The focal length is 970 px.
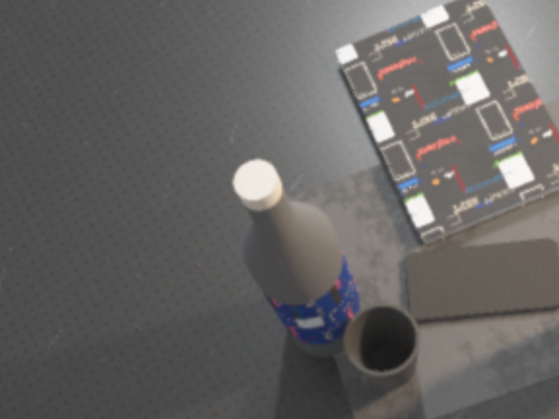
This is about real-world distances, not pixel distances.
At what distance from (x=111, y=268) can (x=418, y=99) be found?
0.359 m

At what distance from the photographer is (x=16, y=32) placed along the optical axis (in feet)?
3.823

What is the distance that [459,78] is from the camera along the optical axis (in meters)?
0.993

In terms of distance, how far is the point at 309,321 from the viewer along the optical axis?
821 millimetres

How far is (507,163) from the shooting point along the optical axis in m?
0.942

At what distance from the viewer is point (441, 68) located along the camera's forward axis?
100.2 cm

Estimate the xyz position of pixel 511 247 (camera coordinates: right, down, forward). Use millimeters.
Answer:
(221, 36, 916)

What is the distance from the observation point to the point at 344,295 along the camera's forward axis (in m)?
0.821

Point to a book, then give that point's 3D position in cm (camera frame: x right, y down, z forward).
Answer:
(457, 119), at (17.9, -9.0, 97.4)

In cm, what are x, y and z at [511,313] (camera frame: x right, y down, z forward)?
(21.7, 9.7, 89.4)

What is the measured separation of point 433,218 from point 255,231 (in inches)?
10.51

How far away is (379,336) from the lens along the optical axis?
0.889m

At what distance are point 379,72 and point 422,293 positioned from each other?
24.5 cm

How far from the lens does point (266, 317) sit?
948mm

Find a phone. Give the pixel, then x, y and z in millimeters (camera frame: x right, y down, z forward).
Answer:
(484,280), at (194, 67, 907)
